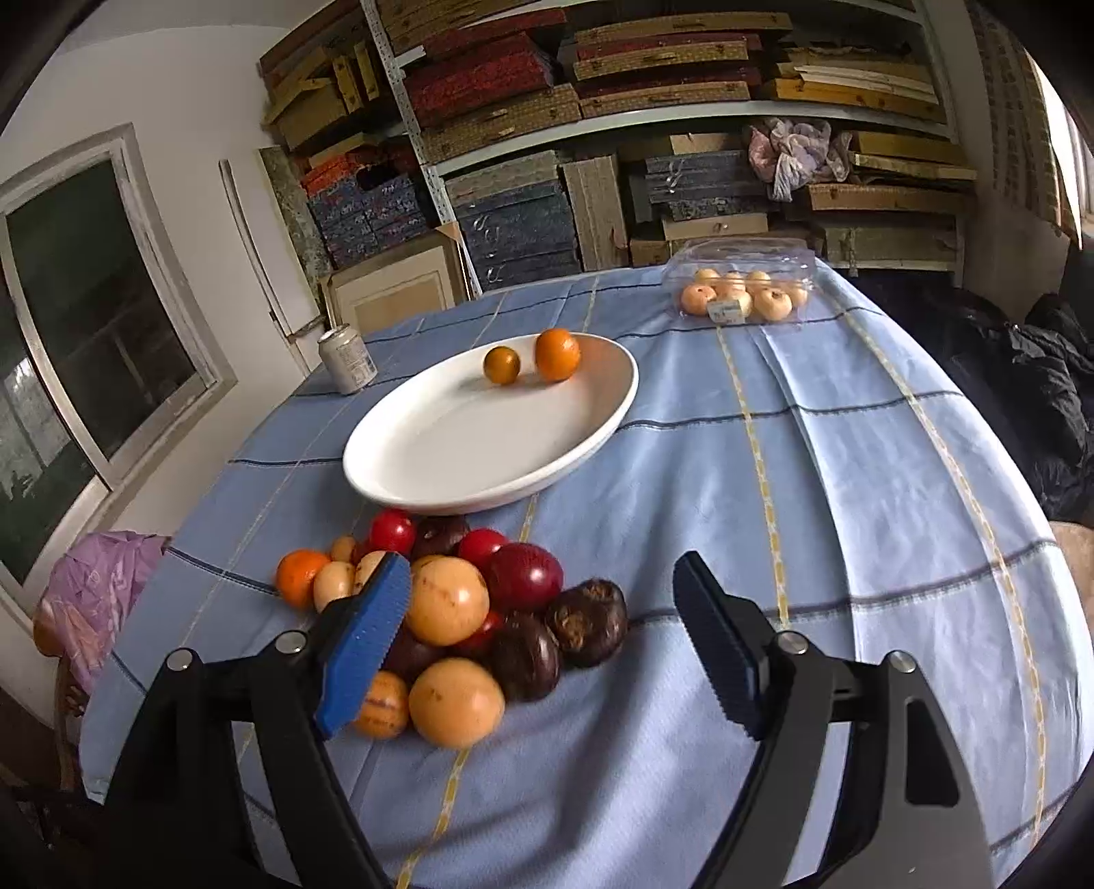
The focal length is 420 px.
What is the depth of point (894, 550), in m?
0.171
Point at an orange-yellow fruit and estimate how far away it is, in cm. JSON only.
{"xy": [556, 347], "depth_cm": 37.7}
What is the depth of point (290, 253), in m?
1.337
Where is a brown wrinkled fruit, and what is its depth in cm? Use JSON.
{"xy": [586, 619], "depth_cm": 19.0}
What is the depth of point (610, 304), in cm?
53.1
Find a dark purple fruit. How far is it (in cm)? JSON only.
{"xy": [526, 665], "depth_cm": 17.0}
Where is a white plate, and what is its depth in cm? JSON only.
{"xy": [453, 442], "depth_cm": 36.7}
